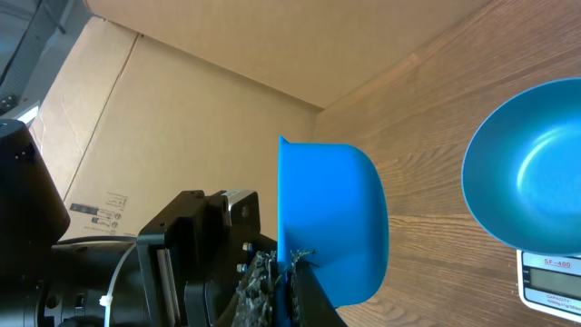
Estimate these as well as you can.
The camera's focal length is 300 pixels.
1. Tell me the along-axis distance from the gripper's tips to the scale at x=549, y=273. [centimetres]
about 17 cm
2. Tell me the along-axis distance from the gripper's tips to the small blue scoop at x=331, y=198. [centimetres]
about 2 cm
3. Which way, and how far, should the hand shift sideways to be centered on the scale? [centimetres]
28 cm right
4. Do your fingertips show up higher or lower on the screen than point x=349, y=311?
higher
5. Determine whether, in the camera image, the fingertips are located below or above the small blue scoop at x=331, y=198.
below
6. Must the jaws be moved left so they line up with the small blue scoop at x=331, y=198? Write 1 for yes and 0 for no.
0
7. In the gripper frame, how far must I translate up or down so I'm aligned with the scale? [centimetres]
17 cm down
